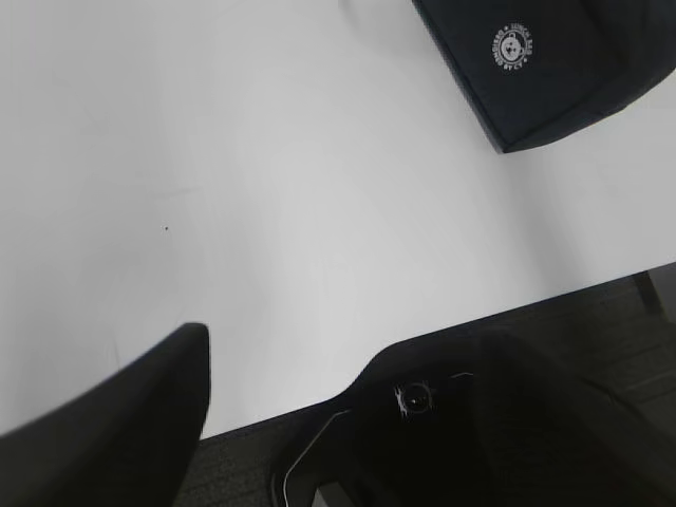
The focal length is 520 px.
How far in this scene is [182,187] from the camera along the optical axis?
0.403 meters

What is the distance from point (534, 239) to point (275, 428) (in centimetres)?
73.8

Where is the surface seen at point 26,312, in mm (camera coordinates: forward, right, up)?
(365, -217, -53)

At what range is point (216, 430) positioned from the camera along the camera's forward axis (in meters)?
0.361

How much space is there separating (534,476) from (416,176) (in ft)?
1.166

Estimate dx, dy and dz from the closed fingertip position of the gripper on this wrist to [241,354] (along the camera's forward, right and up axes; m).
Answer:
(0.256, -0.072, -0.054)

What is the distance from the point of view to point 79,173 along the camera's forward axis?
1.296ft

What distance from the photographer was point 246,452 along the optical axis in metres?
0.992

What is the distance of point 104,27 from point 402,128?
0.259m

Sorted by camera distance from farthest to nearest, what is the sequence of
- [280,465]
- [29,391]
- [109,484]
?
[280,465], [29,391], [109,484]

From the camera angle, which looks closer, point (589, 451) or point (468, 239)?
point (589, 451)

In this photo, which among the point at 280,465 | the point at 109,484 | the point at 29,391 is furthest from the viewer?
the point at 280,465

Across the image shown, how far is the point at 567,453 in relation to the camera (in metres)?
0.079

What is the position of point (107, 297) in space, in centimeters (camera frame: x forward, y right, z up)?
(37.5, -16.5, -4.4)

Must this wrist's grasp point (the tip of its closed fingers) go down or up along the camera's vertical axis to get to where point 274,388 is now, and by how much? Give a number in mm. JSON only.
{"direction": "down", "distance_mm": 77}

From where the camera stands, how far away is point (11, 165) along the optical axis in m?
0.390

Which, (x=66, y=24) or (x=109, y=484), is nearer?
(x=109, y=484)

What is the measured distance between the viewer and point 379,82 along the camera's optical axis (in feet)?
1.479

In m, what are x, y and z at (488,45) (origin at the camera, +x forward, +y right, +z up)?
(0.440, 0.127, 0.160)

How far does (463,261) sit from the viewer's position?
1.373ft

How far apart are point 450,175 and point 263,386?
22.6 cm

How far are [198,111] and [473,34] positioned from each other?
24.2 cm

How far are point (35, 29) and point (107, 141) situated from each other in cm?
11.3

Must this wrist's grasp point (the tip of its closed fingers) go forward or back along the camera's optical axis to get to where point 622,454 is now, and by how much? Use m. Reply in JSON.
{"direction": "back", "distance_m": 0.050}

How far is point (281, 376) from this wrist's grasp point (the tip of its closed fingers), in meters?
0.268

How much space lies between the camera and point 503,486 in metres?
0.103

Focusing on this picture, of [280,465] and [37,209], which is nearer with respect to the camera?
[37,209]
